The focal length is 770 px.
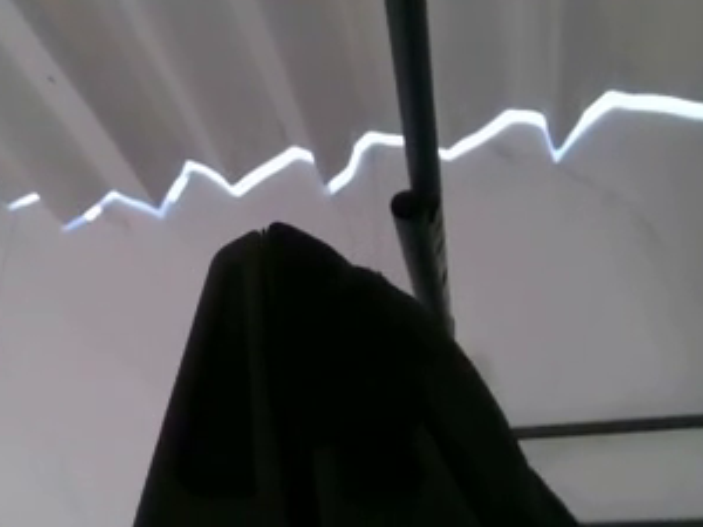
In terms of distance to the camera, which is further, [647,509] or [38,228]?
[38,228]

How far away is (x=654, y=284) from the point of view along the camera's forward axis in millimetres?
1266

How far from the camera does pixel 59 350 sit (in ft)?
4.472

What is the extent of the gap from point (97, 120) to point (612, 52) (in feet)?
2.717

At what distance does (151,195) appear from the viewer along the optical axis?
145.2 cm

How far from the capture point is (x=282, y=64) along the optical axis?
121.0 centimetres

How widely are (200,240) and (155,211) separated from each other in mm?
121

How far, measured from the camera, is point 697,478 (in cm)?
112.3

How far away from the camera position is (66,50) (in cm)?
113.7

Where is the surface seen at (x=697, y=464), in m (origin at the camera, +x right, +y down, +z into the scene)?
(0.455, 0.273, 1.132)

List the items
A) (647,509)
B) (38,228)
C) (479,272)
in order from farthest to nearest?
1. (38,228)
2. (479,272)
3. (647,509)

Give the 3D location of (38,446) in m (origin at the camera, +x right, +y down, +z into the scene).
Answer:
(-0.554, 0.326, 1.278)

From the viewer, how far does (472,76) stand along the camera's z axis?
1.286 metres

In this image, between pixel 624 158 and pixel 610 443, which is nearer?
pixel 610 443

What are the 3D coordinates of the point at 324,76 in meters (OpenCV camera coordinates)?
(-0.050, -0.302, 1.258)

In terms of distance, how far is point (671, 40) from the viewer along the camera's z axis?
1.256 metres

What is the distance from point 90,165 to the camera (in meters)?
1.397

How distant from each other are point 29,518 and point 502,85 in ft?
3.517

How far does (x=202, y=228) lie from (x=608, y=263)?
692 mm

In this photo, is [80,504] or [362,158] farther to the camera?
[362,158]

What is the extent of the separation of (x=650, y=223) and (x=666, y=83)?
22.4cm

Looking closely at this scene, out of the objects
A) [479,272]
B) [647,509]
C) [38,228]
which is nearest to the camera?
[647,509]

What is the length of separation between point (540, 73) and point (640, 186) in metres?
0.247
